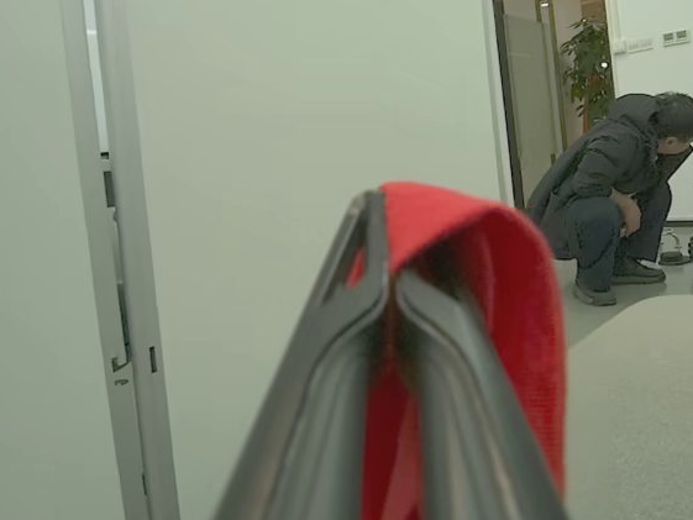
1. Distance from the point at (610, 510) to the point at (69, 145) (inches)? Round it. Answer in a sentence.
The point at (69, 145) and the point at (610, 510) are 28 in apart.
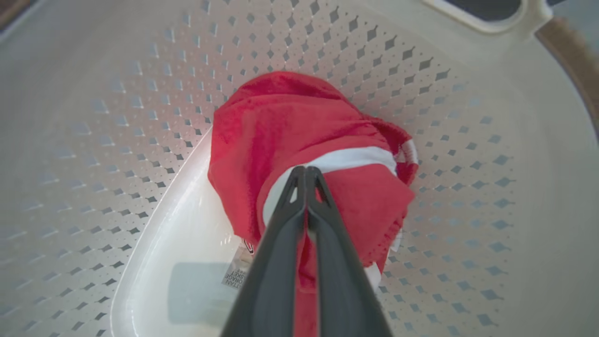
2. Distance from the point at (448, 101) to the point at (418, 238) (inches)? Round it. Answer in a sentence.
The point at (418, 238) and the point at (448, 101) are 4 in apart.
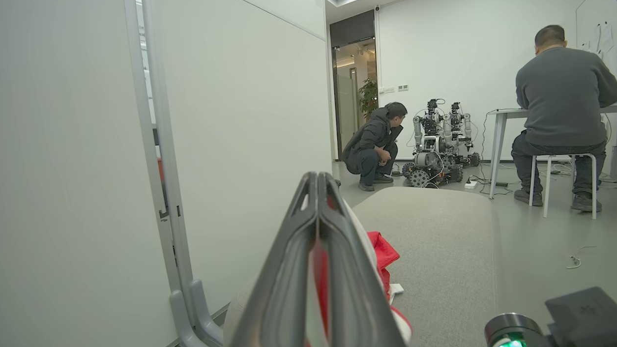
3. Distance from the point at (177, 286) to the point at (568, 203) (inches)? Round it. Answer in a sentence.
The point at (568, 203) and the point at (177, 286) are 103 in apart.
